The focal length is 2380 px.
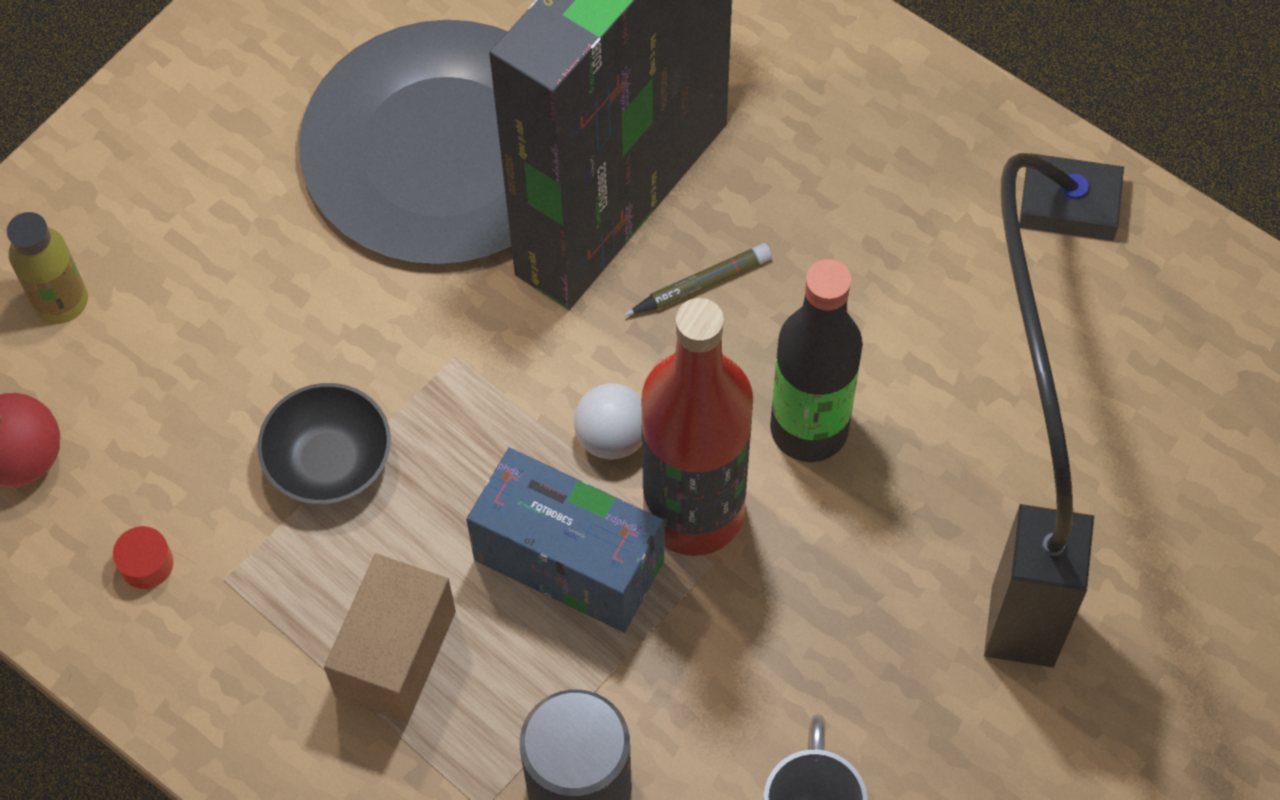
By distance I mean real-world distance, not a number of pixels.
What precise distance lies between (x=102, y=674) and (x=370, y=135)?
488 millimetres

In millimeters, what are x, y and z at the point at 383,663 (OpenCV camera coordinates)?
(-178, 183, 1652)

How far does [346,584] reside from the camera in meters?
1.750

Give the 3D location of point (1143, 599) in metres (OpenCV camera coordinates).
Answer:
(0.369, 0.146, 1.741)

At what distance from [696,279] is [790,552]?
0.233 m

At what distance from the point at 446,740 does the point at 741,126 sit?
1.842ft

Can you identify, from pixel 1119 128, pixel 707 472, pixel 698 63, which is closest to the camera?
pixel 707 472

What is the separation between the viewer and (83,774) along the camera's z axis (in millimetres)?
2396

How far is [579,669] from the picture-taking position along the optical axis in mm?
1720

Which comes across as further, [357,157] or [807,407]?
[357,157]

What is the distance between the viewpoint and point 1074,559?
5.215 ft

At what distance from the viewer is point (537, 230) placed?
1768mm

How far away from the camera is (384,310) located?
185.2 centimetres

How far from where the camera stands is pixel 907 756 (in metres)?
1.690

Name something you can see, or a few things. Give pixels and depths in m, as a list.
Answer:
- bottle [817,368]: 1.660 m
- plate [411,144]: 1.914 m

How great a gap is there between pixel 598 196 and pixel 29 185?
18.92 inches

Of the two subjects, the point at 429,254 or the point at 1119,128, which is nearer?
the point at 429,254

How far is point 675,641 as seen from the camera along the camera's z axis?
5.676ft
